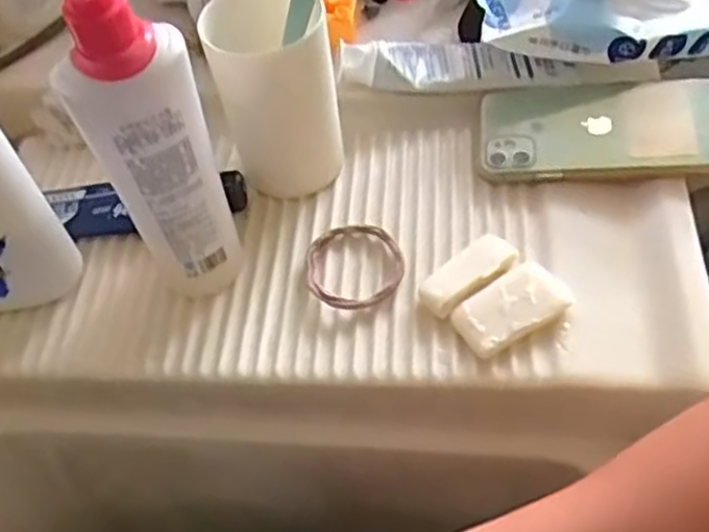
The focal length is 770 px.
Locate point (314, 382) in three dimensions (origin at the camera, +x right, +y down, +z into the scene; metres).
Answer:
(-0.022, 0.063, 0.417)

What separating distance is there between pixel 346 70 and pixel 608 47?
17.1 centimetres

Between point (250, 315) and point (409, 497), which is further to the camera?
point (409, 497)

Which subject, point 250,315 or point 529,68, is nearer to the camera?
point 250,315

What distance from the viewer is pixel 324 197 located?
489 mm

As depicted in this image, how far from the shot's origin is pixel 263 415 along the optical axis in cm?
43.4

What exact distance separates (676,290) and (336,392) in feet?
0.631

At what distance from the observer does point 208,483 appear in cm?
49.6

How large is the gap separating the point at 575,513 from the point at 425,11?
402 mm

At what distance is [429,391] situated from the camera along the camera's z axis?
0.412 meters

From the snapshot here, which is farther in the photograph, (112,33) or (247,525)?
(247,525)

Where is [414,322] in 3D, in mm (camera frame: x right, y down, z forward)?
(33, 32, 428)

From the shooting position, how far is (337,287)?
446 millimetres

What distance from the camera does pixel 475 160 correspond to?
0.493 metres

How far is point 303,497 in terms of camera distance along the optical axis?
495 mm

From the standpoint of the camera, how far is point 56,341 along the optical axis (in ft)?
1.445

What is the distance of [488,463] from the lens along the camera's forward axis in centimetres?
44.6

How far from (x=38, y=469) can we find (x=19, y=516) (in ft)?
0.108

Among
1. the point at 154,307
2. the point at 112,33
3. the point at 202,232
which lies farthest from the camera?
the point at 154,307

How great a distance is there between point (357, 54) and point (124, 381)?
0.257m

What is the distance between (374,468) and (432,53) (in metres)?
0.281

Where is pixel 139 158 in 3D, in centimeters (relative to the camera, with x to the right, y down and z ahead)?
(-9.9, -5.0, 35.4)

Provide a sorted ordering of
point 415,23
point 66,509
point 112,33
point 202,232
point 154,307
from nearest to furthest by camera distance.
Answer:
point 112,33
point 202,232
point 154,307
point 66,509
point 415,23
